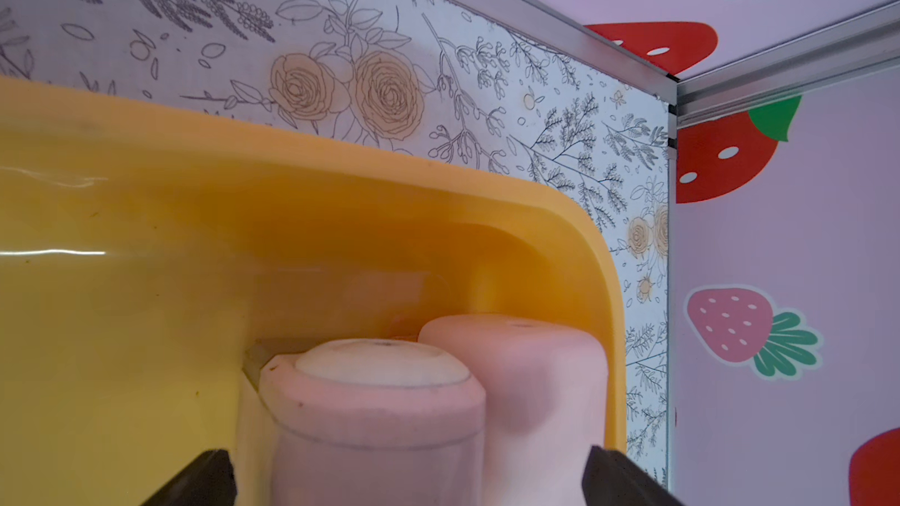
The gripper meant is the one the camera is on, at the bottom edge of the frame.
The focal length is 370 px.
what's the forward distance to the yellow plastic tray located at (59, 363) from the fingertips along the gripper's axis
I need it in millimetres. around 28 mm
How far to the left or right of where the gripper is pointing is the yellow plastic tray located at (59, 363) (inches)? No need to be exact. 4 in to the left
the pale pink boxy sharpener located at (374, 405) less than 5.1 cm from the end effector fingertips yes
